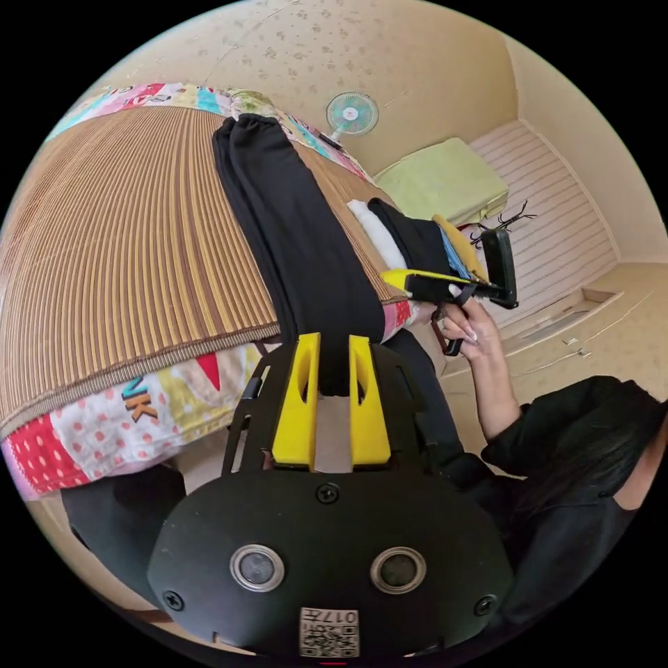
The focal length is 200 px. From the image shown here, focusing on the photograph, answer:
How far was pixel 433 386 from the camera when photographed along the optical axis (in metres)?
0.395

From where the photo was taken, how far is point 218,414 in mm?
152

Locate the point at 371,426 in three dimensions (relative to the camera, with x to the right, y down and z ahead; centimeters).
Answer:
(1.3, 3.3, 7.1)

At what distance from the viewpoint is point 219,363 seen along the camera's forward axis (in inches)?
6.00

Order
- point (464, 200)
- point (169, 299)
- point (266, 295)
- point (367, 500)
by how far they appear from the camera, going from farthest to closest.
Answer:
point (464, 200) > point (266, 295) > point (169, 299) > point (367, 500)

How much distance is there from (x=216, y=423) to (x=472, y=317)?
1.085 feet

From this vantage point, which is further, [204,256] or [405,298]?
[405,298]

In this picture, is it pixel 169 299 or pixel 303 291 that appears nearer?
pixel 169 299

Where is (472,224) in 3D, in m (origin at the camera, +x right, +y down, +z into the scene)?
(1.358, -1.164, 1.480)

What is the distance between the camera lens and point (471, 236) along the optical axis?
152.7cm

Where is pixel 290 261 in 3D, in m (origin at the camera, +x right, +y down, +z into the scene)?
(-0.059, -0.101, 0.237)

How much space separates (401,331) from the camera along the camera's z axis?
0.465 m

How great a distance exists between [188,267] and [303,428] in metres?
0.190

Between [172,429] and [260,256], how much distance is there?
0.665ft

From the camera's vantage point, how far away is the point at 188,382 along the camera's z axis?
0.427ft

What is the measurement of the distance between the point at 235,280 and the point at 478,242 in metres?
2.182

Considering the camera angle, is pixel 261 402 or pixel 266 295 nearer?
pixel 261 402

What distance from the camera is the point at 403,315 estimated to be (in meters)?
0.426

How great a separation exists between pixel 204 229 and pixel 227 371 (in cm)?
16.9

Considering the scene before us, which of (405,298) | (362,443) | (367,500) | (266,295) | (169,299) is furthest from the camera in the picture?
(405,298)

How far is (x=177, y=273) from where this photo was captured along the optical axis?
5.67 inches

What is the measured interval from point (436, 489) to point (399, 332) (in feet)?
1.435

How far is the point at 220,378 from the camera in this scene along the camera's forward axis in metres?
0.151
